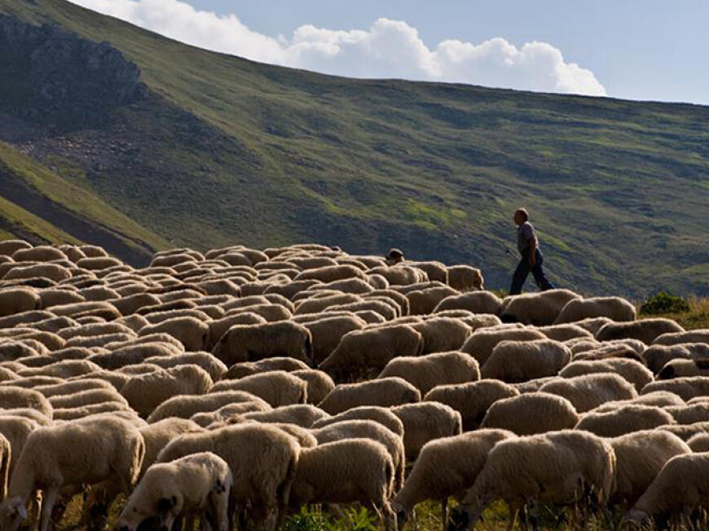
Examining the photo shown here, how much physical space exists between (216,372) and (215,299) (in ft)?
28.3

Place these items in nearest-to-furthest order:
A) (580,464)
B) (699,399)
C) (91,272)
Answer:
(580,464)
(699,399)
(91,272)

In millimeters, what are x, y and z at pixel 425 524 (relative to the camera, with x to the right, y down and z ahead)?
(863, 3165, 14567)

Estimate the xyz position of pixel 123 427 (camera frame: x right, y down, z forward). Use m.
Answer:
(-2.71, 1.90, 13.91)

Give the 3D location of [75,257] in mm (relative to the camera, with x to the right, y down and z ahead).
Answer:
(-9606, -282, 40848)

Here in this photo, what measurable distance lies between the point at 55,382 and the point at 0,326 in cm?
885

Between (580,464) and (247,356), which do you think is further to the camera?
(247,356)

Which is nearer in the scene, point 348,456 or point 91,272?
point 348,456

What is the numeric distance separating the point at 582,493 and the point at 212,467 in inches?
163

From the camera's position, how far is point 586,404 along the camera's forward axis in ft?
58.3

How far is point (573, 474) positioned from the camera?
13.4 meters

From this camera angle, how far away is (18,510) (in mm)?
13387

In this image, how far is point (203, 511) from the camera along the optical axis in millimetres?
12862

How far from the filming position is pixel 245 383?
18386 mm

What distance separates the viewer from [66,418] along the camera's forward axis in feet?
52.1

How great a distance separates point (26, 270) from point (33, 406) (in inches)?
775

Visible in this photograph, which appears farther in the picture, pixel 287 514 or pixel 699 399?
pixel 699 399

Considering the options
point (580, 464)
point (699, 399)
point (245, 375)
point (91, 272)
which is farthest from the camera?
point (91, 272)

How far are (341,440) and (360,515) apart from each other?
1.68 m

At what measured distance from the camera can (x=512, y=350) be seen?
832 inches

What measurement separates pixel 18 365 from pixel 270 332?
5329mm

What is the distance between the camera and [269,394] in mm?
18347

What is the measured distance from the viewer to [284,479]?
13346 mm
